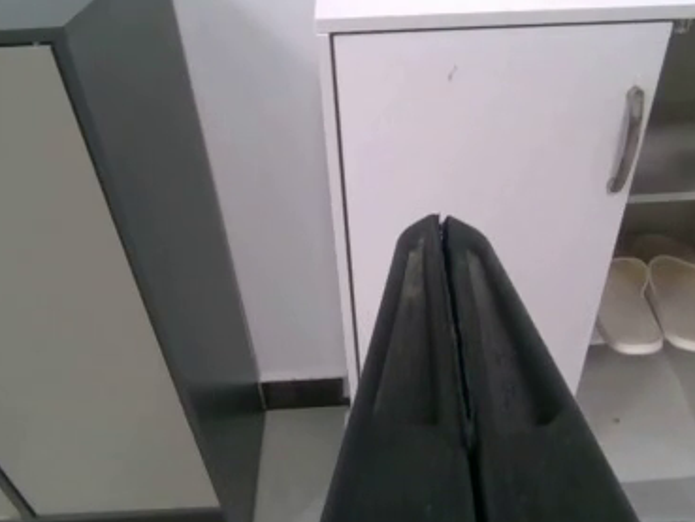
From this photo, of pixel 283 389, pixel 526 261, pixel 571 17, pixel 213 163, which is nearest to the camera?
pixel 571 17

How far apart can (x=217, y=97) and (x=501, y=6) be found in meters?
0.415

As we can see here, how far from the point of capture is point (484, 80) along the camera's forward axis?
44.7cm

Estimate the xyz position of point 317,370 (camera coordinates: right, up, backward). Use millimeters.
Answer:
(-50, -182, -1048)

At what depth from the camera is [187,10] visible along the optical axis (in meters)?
0.690

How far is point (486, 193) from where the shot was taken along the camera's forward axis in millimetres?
511

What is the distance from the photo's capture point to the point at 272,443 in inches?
41.49

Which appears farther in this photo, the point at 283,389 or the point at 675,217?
the point at 283,389

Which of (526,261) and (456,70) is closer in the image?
(456,70)

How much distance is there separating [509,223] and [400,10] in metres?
0.201

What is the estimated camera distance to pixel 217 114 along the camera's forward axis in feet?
2.501

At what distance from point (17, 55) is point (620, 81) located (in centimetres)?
42.5

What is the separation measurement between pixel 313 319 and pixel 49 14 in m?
0.600

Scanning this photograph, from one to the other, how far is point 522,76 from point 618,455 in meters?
0.597

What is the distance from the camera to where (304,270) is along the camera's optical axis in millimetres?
912

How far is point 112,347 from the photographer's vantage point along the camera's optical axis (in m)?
0.624

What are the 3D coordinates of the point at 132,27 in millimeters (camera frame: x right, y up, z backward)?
(-187, 205, -562)

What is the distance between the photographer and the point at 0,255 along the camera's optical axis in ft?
1.819

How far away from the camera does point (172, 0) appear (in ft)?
2.232

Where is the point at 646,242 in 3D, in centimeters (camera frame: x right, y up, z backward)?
(40.2, 2.5, -81.6)

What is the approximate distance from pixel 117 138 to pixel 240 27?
0.823 feet

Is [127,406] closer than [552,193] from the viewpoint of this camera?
No

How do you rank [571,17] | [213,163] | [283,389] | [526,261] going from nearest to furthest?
[571,17] → [526,261] → [213,163] → [283,389]
